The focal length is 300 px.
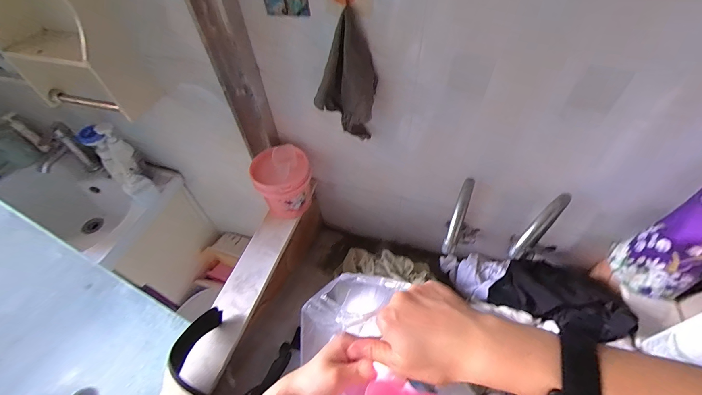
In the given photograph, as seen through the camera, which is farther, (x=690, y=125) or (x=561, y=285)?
(x=561, y=285)

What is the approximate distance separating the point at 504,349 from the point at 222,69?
1.945 ft

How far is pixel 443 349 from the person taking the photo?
0.24 metres

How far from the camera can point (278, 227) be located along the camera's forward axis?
68.4 centimetres

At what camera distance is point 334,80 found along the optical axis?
49.5 cm

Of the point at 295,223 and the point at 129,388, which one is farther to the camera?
the point at 295,223

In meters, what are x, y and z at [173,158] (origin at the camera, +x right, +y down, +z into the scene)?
(-0.558, -0.122, 0.955)

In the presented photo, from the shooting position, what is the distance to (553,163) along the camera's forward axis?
23.37 inches

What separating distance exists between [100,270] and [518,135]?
705mm

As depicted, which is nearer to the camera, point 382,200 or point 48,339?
point 48,339

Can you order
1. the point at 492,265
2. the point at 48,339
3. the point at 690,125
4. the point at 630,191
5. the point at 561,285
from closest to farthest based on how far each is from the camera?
the point at 48,339
the point at 690,125
the point at 630,191
the point at 561,285
the point at 492,265

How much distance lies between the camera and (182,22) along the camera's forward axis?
0.66 meters

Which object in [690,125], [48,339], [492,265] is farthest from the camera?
[492,265]

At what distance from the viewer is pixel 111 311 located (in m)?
0.41

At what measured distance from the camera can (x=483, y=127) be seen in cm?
58.7

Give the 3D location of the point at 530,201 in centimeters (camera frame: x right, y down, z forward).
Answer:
(37.6, 0.9, 63.8)

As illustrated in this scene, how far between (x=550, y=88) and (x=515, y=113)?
0.07m

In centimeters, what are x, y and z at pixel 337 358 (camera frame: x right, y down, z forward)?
(-1.5, 17.4, 32.8)

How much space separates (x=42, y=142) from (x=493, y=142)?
1171mm

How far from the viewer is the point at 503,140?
598 mm

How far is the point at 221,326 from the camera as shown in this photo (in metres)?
0.57

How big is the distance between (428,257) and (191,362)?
0.60 m

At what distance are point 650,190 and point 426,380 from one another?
555 mm
